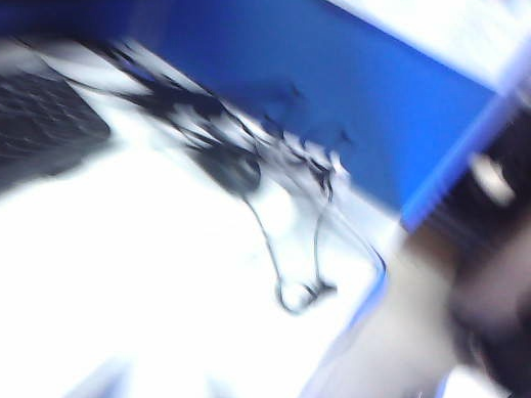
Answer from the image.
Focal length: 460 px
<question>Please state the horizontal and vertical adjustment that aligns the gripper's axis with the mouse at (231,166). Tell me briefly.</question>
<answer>It's 1.1 in right and 6.9 in down.</answer>
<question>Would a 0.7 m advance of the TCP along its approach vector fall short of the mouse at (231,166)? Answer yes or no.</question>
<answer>no</answer>
